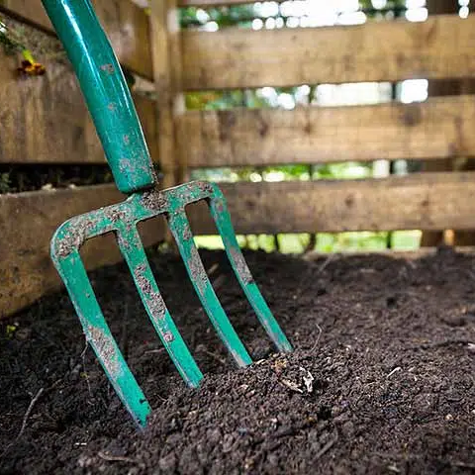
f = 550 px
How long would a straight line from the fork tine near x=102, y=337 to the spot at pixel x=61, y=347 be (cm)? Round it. 16 cm
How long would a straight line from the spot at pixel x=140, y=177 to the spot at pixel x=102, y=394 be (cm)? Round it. 24 cm
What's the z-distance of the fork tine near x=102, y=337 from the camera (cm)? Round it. 55 cm
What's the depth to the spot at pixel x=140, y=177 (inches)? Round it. 25 in
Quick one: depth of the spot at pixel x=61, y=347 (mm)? 677 mm
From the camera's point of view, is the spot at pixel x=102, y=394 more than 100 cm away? nope
